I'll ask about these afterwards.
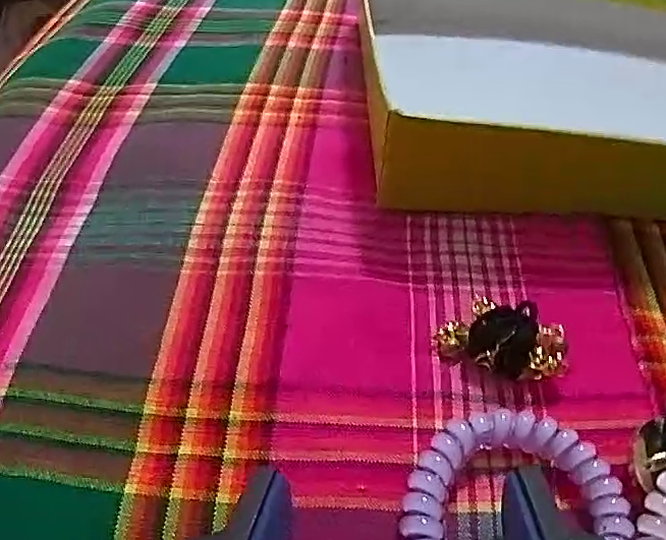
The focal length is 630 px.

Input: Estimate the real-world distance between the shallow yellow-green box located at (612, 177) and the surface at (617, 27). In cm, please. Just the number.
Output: 15.8
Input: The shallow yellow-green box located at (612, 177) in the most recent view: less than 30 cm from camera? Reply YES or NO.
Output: YES
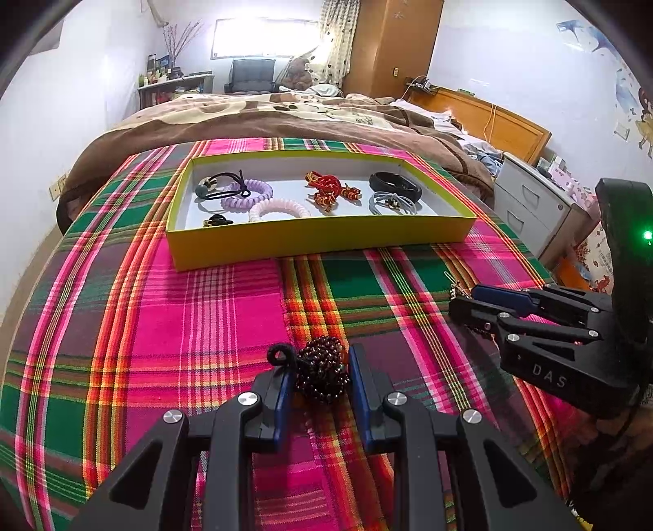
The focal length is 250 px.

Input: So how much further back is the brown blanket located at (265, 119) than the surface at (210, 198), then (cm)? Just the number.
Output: 50.2
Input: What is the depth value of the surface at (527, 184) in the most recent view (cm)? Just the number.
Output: 72.1
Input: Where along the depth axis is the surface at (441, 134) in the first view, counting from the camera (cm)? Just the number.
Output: 16.8
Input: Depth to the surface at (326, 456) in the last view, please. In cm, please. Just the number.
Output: 9.5
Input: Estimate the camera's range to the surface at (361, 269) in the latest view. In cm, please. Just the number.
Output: 18.5
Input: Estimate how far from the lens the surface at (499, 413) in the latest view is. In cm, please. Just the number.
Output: 11.5
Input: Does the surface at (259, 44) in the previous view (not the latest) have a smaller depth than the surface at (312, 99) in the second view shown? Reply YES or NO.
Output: YES
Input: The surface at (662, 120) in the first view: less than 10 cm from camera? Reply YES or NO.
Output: NO
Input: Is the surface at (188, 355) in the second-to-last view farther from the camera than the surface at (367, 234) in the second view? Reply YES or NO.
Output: NO
